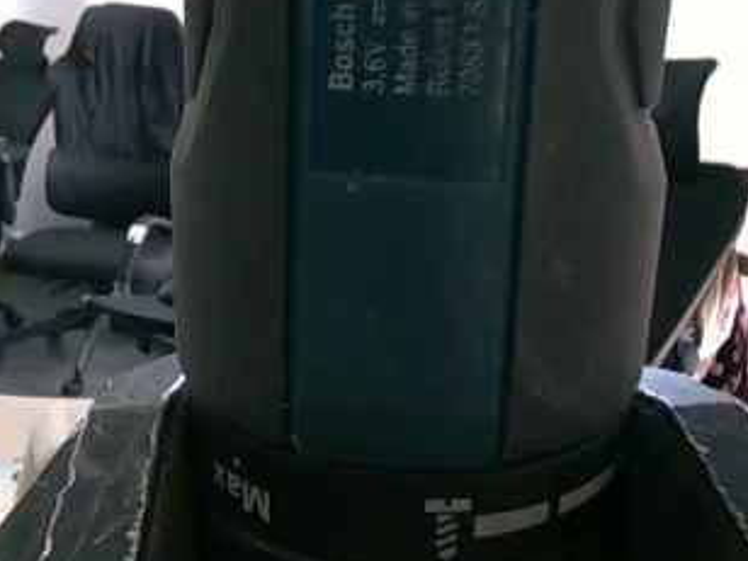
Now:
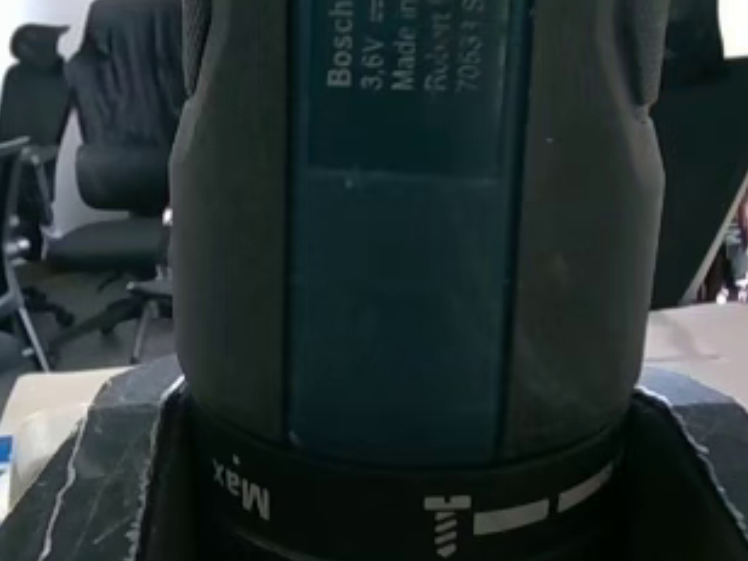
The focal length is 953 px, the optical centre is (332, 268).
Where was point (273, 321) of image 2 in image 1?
on the gripper
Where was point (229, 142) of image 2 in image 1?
on the gripper
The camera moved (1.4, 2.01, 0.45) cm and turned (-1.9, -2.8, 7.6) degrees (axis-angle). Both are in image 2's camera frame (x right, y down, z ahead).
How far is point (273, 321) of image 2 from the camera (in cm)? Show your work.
In image 1: it moves with the camera, so can't triangulate
Estimated depth ~ 6.7 cm
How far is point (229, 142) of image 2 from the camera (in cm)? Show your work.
In image 1: it moves with the camera, so can't triangulate
Estimated depth ~ 6.5 cm
